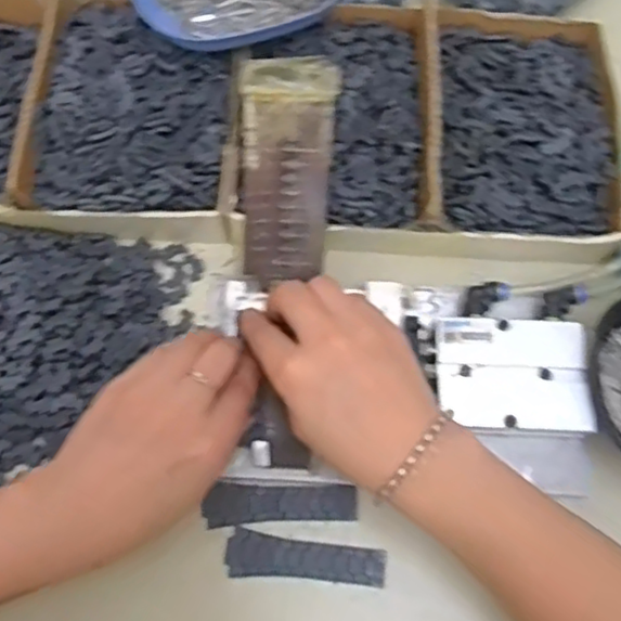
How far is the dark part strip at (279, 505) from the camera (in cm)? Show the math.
Endpoints: (202, 506), (357, 498)
Actual size ~ 8.7 cm
Size in pixels = sqrt((357 - 202)**2 + (506 - 498)**2) = 155 px
Focal length ~ 720 px
Depth = focal length * actual size / size in pixels = 720 * 8.7 / 155 = 40.4 cm
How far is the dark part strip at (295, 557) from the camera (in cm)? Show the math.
Endpoints: (224, 552), (386, 563)
Actual size ~ 8.8 cm
Size in pixels = sqrt((386 - 224)**2 + (563 - 552)**2) = 162 px
Depth = focal length * actual size / size in pixels = 720 * 8.8 / 162 = 39.1 cm
